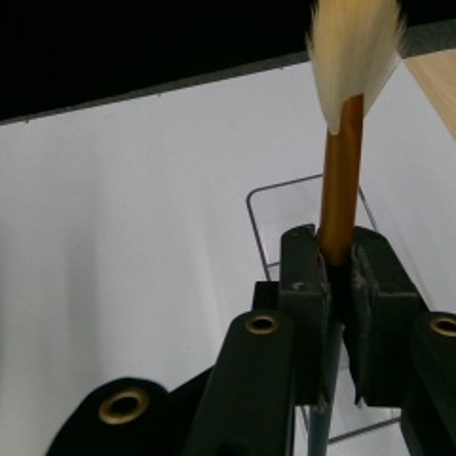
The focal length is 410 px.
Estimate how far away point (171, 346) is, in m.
0.286
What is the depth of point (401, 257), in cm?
32.0
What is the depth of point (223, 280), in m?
0.310
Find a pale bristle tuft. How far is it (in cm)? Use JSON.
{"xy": [358, 25], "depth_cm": 7.8}
